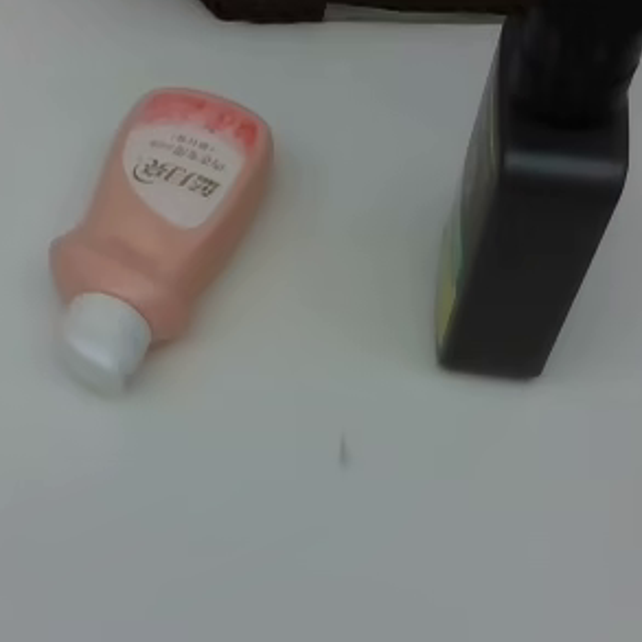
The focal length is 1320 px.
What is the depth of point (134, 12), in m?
0.529
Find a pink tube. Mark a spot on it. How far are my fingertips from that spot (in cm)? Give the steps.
Where the fingertips would meet: pixel (235, 638), depth ≈ 12.4 cm
Pink tube: pixel (158, 228), depth ≈ 42.7 cm
Ahead = object depth - fingertip depth = 42.7 - 12.4 = 30.3 cm
Right of the fingertips ≈ -1.6 cm
Down from the fingertips ≈ -5.8 cm
Distance = √(ahead² + right² + down²) = √(30.3² + (-1.6)² + (-5.8)²) = 30.9 cm
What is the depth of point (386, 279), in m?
0.457
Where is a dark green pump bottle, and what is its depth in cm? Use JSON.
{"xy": [540, 215], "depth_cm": 35.8}
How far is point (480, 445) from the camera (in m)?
0.420
